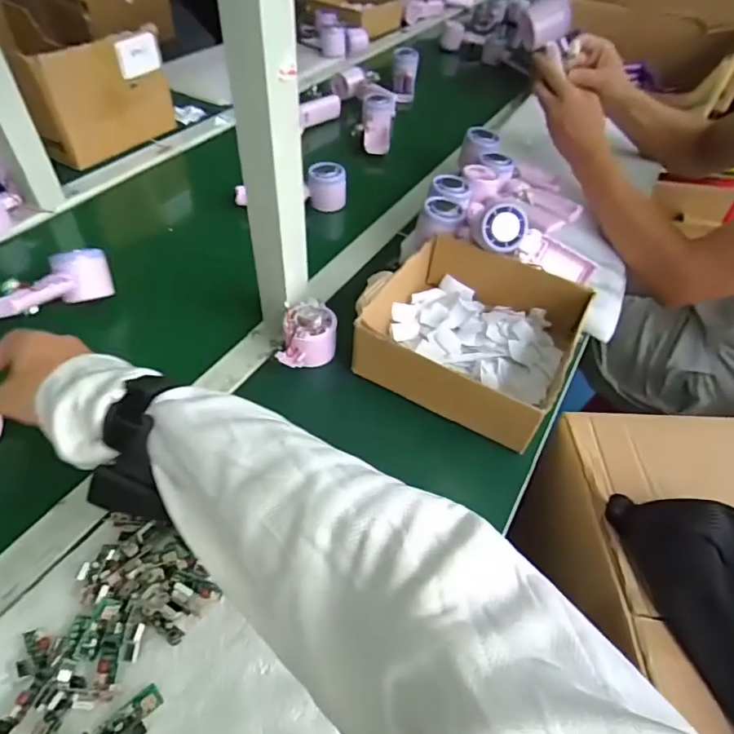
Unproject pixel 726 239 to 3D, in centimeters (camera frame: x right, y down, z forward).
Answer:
(41.0, -14.6, 56.9)

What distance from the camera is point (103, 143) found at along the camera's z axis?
0.799m

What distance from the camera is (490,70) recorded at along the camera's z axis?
122.7 cm

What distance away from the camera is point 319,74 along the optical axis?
111.7cm

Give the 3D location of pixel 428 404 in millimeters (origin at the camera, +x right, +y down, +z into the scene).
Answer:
(63, 38, 514)

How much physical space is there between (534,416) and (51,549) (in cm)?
42.2

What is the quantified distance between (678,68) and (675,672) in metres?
1.123

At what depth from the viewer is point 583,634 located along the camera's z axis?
20.7cm

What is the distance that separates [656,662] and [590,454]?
7.09 inches

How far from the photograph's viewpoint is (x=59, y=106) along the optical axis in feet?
2.376

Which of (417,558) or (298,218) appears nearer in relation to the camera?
(417,558)

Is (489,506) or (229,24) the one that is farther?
(489,506)

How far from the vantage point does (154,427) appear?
0.305 m

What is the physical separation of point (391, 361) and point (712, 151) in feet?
2.359

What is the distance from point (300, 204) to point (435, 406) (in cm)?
24.3

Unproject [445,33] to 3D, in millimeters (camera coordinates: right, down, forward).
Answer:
(199, -844, 1263)

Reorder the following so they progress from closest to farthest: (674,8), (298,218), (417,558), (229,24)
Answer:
(417,558) < (229,24) < (298,218) < (674,8)

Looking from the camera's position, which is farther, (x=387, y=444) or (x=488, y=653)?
(x=387, y=444)

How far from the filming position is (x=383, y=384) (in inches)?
20.81

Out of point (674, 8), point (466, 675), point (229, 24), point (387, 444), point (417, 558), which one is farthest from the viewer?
point (674, 8)

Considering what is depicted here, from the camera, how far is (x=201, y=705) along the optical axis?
1.076 feet

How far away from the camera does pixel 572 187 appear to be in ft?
2.377

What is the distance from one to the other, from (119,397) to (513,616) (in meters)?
0.258
